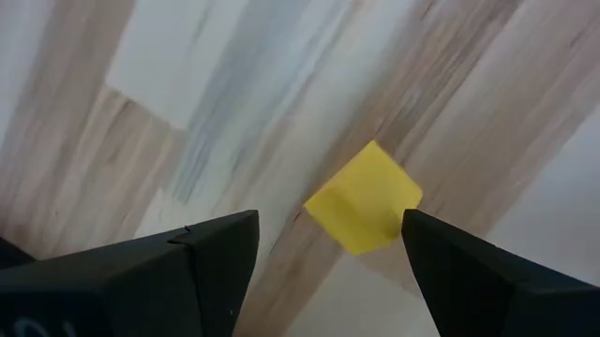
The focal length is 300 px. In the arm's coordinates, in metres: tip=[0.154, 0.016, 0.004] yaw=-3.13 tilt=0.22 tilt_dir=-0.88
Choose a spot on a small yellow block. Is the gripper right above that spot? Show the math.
Small yellow block: at (357, 206)
Spot straight below the gripper: (331, 219)
Error right in the picture ≈ 0.009 m
Error up in the picture ≈ 0.004 m
Picture right, in the arm's axes = (cos(yaw), sin(yaw)) = (cos(-3.13), sin(-3.13)) = (-1.000, -0.012)
Picture up, in the arm's axes = (-sin(yaw), cos(yaw)) = (0.012, -1.000)
Move = error right * picture right + error up * picture up = 0.009 * (-1.000, -0.012) + 0.004 * (0.012, -1.000) = (-0.009, -0.004) m
Goal = tip + move = (0.154, 0.016) + (-0.009, -0.004) = (0.145, 0.012) m
Length of the move = sqrt((-0.009)^2 + (-0.004)^2) = 0.010 m
Lined up (within 0.02 m)? 0.010 < 0.02, so yes
